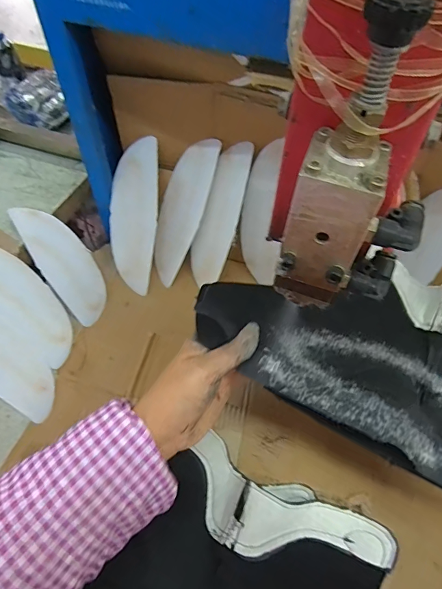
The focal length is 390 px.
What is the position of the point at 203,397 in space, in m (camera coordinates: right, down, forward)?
(-0.013, 0.080, 0.302)

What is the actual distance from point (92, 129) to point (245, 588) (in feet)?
1.711

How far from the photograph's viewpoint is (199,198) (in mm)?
539

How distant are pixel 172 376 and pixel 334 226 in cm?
19.0

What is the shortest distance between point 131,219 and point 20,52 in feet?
1.508

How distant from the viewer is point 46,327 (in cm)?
53.1

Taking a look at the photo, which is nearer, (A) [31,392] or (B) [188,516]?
(B) [188,516]

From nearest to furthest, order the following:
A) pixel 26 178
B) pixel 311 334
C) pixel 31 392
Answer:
1. pixel 311 334
2. pixel 31 392
3. pixel 26 178

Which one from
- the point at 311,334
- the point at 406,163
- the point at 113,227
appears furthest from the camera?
the point at 113,227

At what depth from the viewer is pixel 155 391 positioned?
1.012 ft

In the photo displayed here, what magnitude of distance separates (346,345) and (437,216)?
0.808ft

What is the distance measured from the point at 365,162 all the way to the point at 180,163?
429mm

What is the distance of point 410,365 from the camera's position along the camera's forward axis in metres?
0.324

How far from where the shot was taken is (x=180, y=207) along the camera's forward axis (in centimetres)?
56.0

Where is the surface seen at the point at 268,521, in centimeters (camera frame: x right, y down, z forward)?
(4.2, 20.0, 34.3)

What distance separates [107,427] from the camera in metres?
0.294

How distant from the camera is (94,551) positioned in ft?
0.933

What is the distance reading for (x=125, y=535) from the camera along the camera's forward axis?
30.3cm

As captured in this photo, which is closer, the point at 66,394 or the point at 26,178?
the point at 66,394

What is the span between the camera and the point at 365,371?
315mm

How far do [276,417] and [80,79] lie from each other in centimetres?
45.8

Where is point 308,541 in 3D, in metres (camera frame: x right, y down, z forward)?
(0.075, 0.212, 0.333)

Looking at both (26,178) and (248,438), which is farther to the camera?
(26,178)
